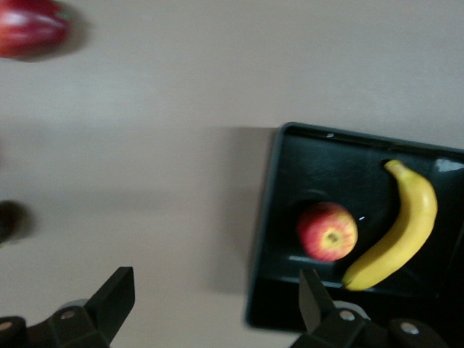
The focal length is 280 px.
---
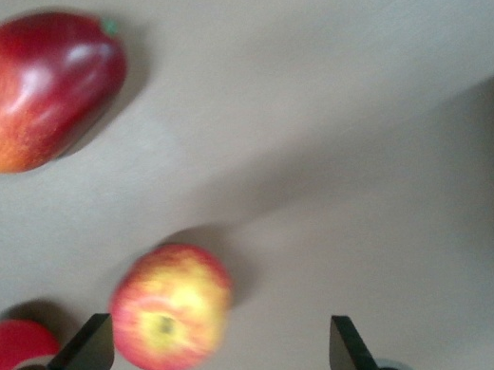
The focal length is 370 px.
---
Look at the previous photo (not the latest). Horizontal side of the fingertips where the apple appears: right
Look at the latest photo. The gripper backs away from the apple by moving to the right.
